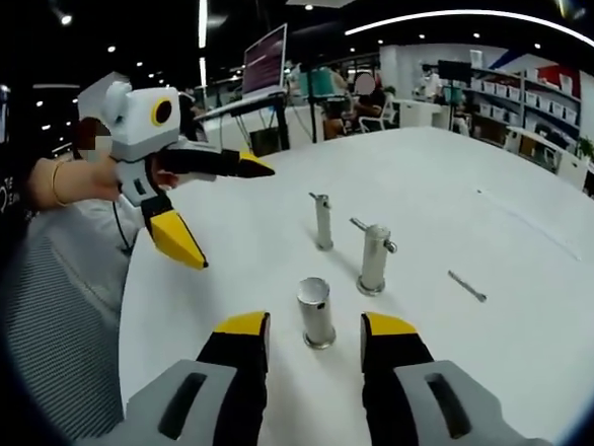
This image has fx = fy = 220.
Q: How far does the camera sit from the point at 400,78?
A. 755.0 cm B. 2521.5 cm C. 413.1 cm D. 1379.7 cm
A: C
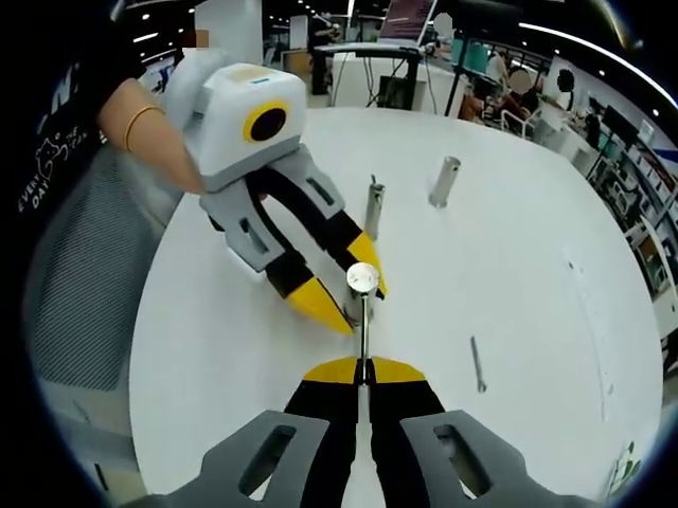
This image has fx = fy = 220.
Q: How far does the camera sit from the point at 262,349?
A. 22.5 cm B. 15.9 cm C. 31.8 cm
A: B
